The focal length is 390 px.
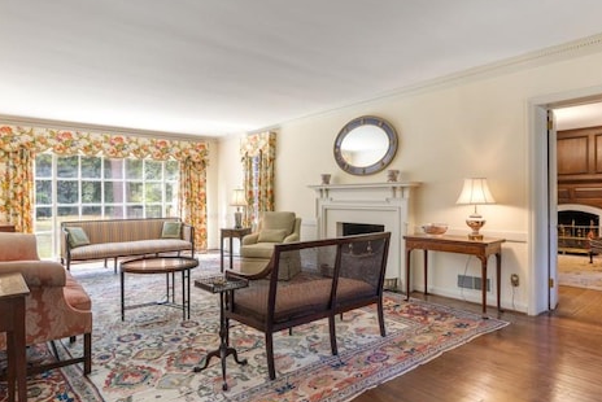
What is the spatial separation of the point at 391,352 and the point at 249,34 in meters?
2.67

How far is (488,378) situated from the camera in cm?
250

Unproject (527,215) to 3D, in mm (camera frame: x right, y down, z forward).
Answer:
(2185, 144, 3825)

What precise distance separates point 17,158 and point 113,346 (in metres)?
4.68

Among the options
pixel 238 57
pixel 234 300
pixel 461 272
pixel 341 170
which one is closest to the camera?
pixel 234 300

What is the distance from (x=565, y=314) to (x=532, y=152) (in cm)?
160

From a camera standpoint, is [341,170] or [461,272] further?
[341,170]

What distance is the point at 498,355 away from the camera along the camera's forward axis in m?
2.84

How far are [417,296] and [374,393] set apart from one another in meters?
2.34

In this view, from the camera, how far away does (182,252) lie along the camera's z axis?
689 centimetres

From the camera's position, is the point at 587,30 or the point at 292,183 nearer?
the point at 587,30

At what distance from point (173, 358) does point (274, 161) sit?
14.4 ft

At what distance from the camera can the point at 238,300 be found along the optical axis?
265 centimetres

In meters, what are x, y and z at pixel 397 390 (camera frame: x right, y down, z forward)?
(0.57, 1.13, 2.33)

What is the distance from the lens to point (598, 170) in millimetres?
7419

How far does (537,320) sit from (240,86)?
152 inches

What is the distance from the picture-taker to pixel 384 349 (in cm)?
292

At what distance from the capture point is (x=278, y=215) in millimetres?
5931

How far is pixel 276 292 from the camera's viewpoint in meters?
2.51

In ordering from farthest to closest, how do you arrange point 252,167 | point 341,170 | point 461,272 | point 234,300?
point 252,167 → point 341,170 → point 461,272 → point 234,300

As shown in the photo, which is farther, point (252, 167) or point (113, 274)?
point (252, 167)

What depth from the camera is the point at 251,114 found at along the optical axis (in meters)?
5.98

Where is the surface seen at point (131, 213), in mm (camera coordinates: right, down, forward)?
(-3270, 237, 7380)
